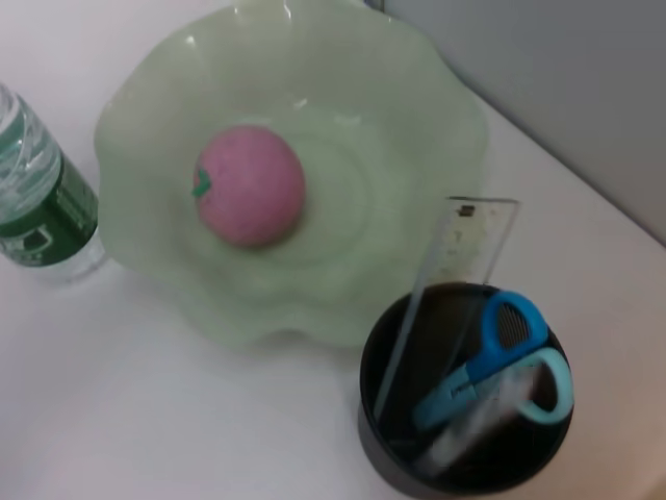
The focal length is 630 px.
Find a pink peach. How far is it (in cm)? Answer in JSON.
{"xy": [251, 186], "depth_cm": 33.5}
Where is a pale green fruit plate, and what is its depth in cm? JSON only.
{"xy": [416, 116], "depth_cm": 38.2}
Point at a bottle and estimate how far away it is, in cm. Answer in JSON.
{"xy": [36, 199], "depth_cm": 30.1}
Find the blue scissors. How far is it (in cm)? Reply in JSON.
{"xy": [500, 345], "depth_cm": 26.3}
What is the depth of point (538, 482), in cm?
32.9
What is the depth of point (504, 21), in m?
0.369
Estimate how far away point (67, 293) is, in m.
0.371
